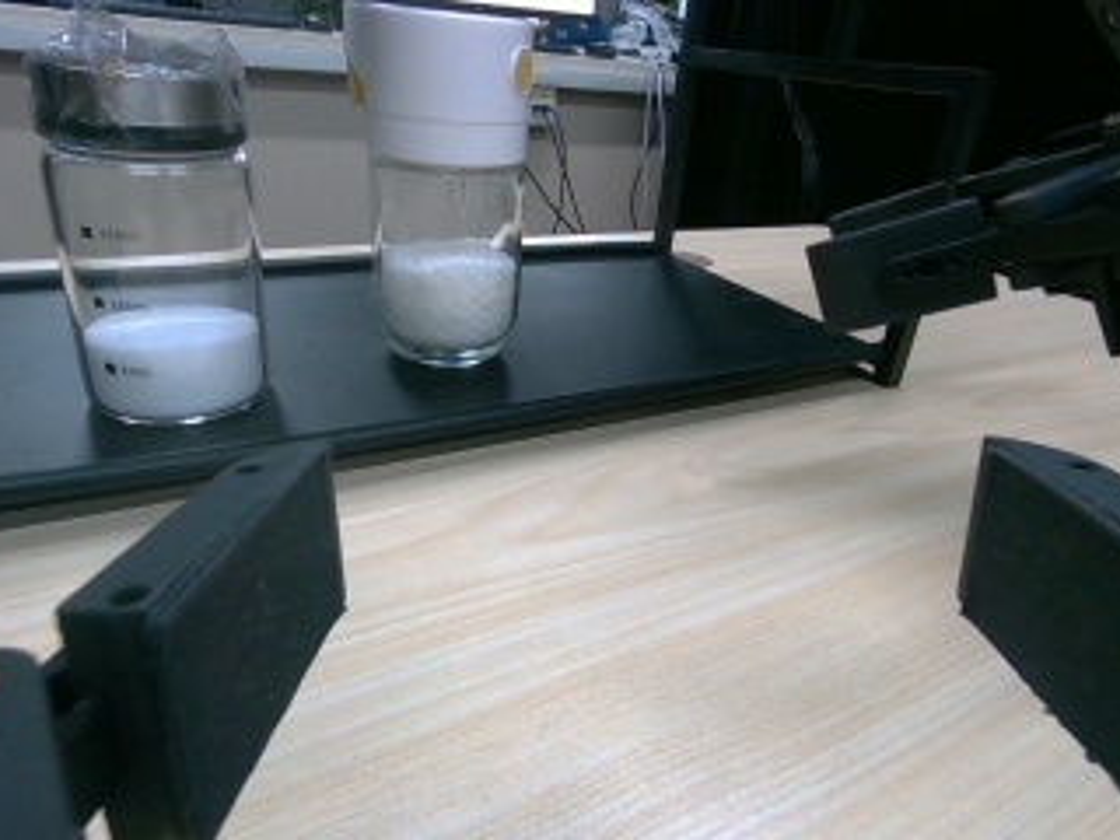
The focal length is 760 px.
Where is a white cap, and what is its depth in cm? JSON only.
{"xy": [439, 61], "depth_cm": 24.9}
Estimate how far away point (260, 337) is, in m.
0.263
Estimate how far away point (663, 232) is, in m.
0.503
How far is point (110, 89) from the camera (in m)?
0.202
